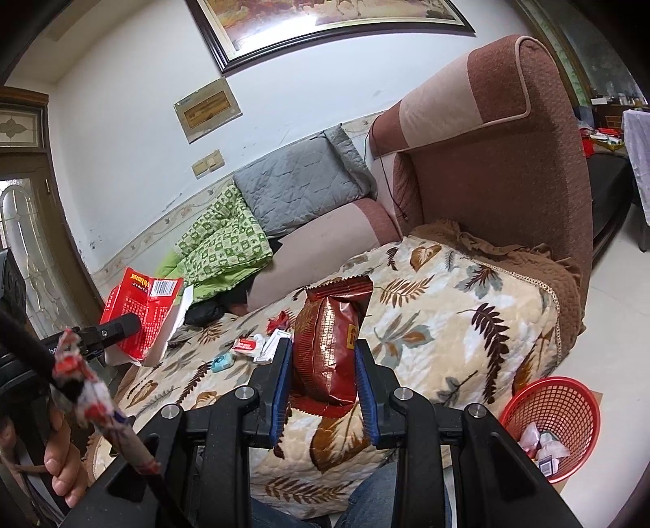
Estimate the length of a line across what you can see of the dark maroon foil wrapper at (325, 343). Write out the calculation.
Actual size ≈ 2.9 cm
Edges: (294, 339), (354, 348)
Size in the image = √((354 - 294)² + (348 - 339)²) = 61 px
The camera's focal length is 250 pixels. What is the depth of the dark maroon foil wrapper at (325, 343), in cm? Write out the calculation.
Depth = focal length · actual size / size in the image = 250 · 2.9 / 61 = 11.9 cm
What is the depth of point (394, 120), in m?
0.80
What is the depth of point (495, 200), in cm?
53.3
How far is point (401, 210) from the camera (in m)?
0.99
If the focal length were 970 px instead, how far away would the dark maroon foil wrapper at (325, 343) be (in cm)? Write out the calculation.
Depth = focal length · actual size / size in the image = 970 · 2.9 / 61 = 46.1 cm
